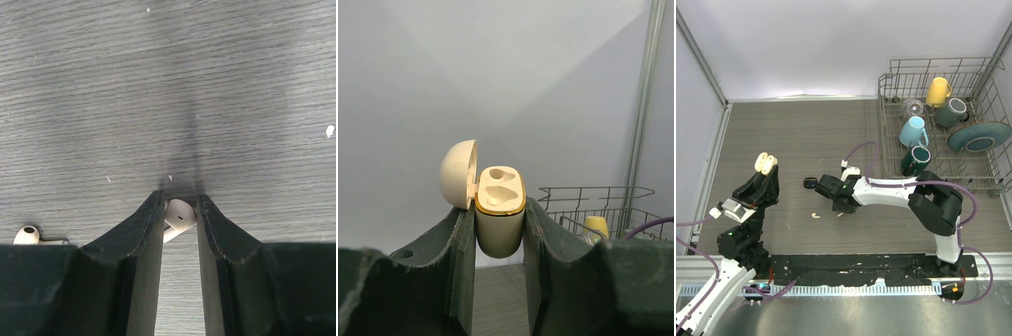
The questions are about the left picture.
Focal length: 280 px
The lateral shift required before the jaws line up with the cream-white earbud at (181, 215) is 0.1 centimetres right.
